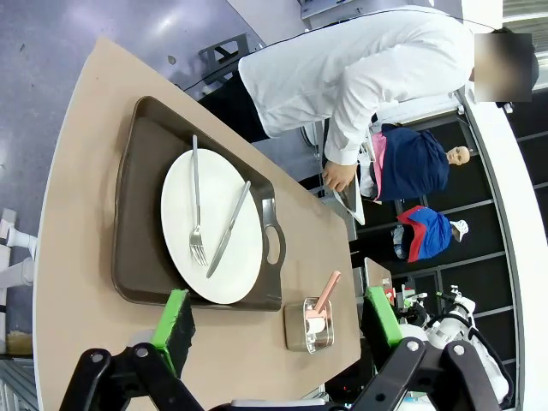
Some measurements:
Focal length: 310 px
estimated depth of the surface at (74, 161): 31.0 centimeters
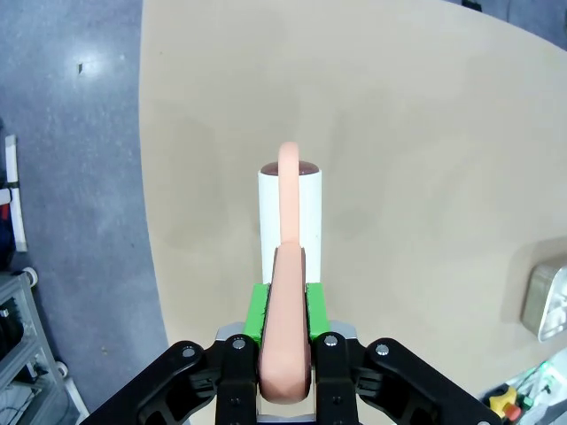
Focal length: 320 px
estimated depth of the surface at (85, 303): 116.4 centimeters
